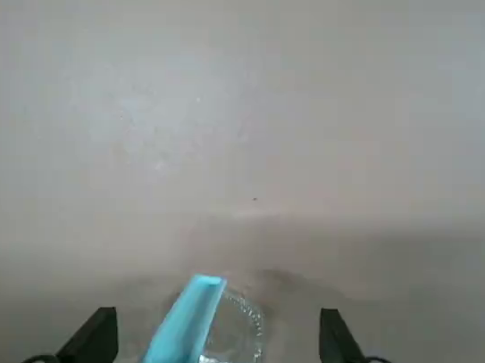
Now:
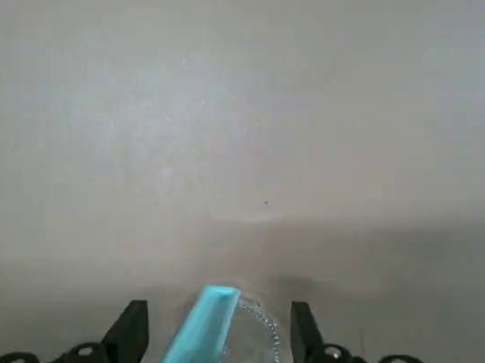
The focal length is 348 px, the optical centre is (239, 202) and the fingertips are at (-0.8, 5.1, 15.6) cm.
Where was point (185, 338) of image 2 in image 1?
[169, 327]
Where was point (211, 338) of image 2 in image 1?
[195, 328]
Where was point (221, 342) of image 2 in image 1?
[205, 332]
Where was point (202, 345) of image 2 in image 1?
[186, 336]
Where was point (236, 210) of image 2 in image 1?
[226, 206]
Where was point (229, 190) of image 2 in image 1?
[220, 186]
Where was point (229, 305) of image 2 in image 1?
[214, 295]
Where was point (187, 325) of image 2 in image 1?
[172, 313]
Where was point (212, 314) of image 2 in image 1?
[198, 303]
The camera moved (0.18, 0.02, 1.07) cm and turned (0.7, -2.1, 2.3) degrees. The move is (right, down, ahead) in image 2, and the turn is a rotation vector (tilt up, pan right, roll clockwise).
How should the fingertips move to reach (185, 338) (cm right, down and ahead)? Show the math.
Match in image 1: (169, 327)
Lens distortion: small
Corrected for the turn = (169, 327) rotated by (-0.7, 2.1, -2.3) degrees = (187, 333)
Disparity in y = 333 - 338 = -5 px, too small to triangulate
Depth ≈ 16.3 cm
Right of the camera = (x - centre x) * depth / focal length = (185 - 239) * 16.3 / 348 = -2.5 cm
Down from the camera = (y - centre y) * depth / focal length = (338 - 202) * 16.3 / 348 = 6.4 cm
Offset = (right, down, depth) - fingertips = (-2.5, 6.4, 16.3) - (-0.8, 5.1, 15.6) = (-1.7, 1.3, 0.7) cm
Would closing now pinch that exact spot? maybe
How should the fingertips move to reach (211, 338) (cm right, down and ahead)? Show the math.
Match in image 1: (195, 328)
Lens distortion: small
Corrected for the turn = (195, 328) rotated by (-0.7, 2.1, -2.3) degrees = (213, 334)
Disparity in y = 334 - 338 = -4 px, too small to triangulate
Depth ≈ 16.2 cm
Right of the camera = (x - centre x) * depth / focal length = (211 - 239) * 16.2 / 348 = -1.3 cm
Down from the camera = (y - centre y) * depth / focal length = (338 - 202) * 16.2 / 348 = 6.3 cm
Offset = (right, down, depth) - fingertips = (-1.3, 6.3, 16.2) - (-0.8, 5.1, 15.6) = (-0.5, 1.2, 0.6) cm
Would closing now pinch that exact spot? maybe
